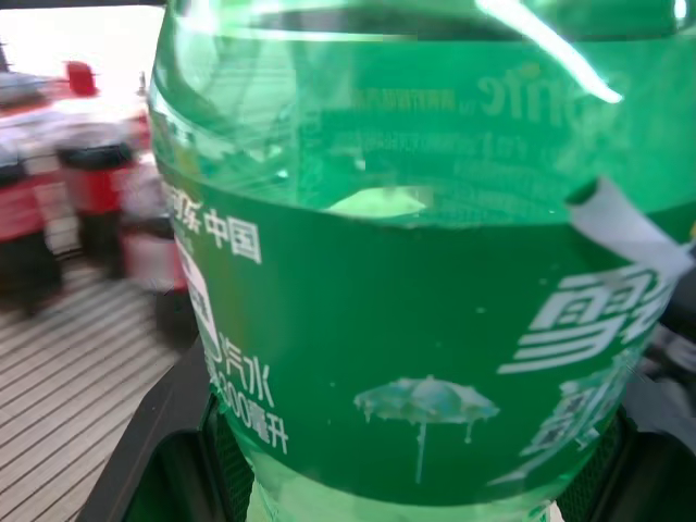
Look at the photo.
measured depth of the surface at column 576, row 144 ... 4.1 centimetres
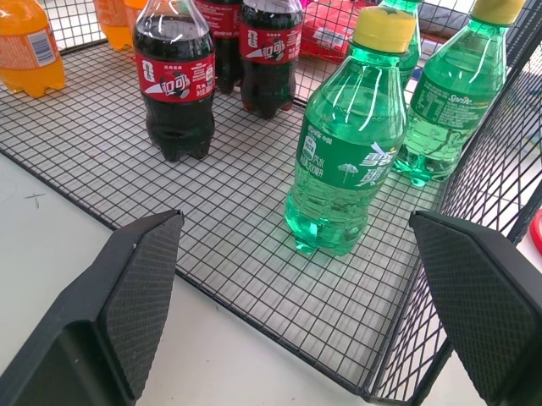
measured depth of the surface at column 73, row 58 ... 43.2 centimetres
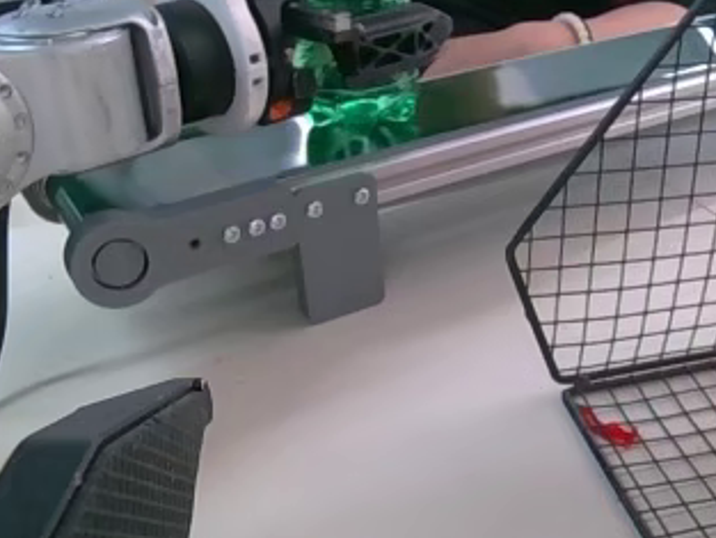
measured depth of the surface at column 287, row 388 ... 40.2 centimetres
